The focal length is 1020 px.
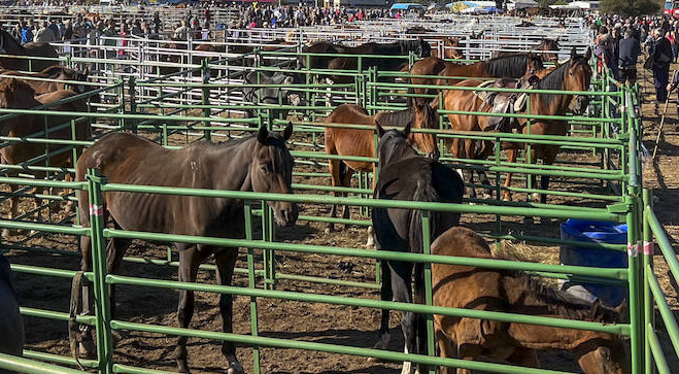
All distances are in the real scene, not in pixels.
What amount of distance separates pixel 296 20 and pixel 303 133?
118 feet

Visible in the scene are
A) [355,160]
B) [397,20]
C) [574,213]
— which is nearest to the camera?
[574,213]

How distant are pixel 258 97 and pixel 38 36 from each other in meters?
18.5

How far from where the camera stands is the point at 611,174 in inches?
328

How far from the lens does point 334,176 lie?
12.1 meters

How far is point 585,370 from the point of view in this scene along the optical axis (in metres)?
6.06

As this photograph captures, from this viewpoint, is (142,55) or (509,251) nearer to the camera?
(509,251)

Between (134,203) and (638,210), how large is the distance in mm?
4434

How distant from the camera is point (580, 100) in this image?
1535 centimetres

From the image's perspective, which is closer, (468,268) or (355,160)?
(468,268)

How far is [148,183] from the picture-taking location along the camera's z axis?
845cm

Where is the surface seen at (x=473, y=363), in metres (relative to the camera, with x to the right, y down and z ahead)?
(0.71, 0.93, 5.36)

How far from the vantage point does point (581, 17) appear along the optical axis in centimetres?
5963

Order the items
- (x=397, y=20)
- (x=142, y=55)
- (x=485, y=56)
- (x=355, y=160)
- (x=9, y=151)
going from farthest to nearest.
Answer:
(x=397, y=20) > (x=485, y=56) > (x=142, y=55) > (x=9, y=151) > (x=355, y=160)

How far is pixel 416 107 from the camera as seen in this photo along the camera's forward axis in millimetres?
12376

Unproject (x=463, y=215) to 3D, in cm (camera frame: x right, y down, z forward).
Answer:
(152, 35, 1244)

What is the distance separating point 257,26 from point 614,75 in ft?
66.6

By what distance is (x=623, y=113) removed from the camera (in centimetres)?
1132

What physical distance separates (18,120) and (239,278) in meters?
5.17

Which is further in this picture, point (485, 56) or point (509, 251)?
point (485, 56)

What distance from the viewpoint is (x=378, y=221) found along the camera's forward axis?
8107 mm

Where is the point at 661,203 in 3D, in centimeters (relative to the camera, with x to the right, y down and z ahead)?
(446, 23, 1395)

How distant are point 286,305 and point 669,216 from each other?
591 cm
